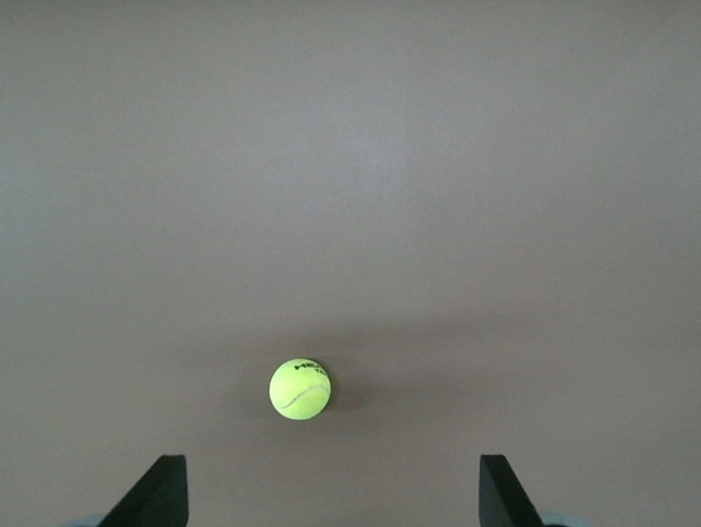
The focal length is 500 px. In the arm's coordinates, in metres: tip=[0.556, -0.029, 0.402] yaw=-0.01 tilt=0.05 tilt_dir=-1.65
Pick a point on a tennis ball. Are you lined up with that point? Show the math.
Tennis ball: at (301, 384)
Where the gripper would land: (358, 281)
Gap right in the picture: about -0.065 m
Gap up in the picture: about -0.107 m
Picture right, in the arm's axes = (cos(yaw), sin(yaw)) = (cos(-0.01), sin(-0.01)) = (1.000, -0.010)
Picture up, in the arm's axes = (-sin(yaw), cos(yaw)) = (0.010, 1.000)
Move = gap right * picture right + gap up * picture up = -0.065 * (1.000, -0.010) + (-0.107) * (0.010, 1.000) = (-0.066, -0.106) m
Target = tip + move = (0.556, -0.029) + (-0.066, -0.106) = (0.490, -0.135) m
Length of the move = sqrt((-0.066)^2 + (-0.106)^2) = 0.125 m
Lined up (within 0.02 m)? 0.125 >= 0.02, so no
